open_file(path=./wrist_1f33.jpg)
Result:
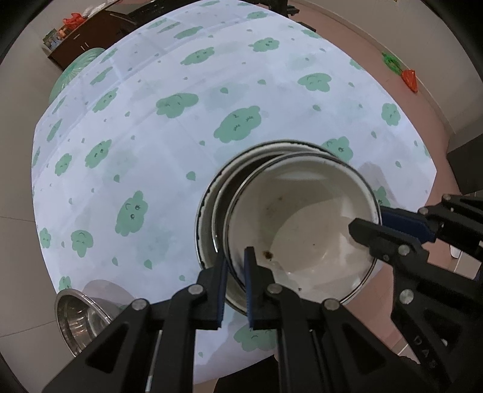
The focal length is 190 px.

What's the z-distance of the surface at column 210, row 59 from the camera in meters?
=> 0.251 m.
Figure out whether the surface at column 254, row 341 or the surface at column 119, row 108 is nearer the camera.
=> The surface at column 254, row 341.
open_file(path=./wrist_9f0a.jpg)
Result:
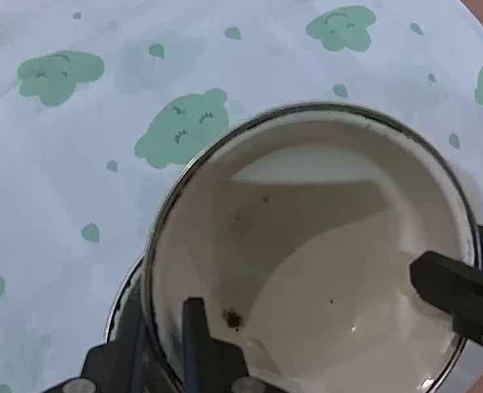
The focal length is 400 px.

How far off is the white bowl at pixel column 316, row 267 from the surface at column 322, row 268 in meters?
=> 0.003 m.
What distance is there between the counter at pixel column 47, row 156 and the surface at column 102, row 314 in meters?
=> 0.116 m.
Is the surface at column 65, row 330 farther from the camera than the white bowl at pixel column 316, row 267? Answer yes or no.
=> Yes.
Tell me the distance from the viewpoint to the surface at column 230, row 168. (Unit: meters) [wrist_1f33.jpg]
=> 0.155 m.
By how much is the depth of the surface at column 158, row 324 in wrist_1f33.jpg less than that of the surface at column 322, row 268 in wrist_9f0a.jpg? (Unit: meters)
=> 0.096 m.
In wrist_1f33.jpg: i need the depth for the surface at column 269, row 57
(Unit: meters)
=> 0.244 m.
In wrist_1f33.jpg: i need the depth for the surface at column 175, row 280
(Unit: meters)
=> 0.209 m.
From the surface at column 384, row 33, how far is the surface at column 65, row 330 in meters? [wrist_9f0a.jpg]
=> 0.336 m.
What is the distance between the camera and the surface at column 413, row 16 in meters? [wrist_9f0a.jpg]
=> 0.319 m.
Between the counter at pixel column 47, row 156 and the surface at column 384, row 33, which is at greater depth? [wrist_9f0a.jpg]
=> The surface at column 384, row 33.
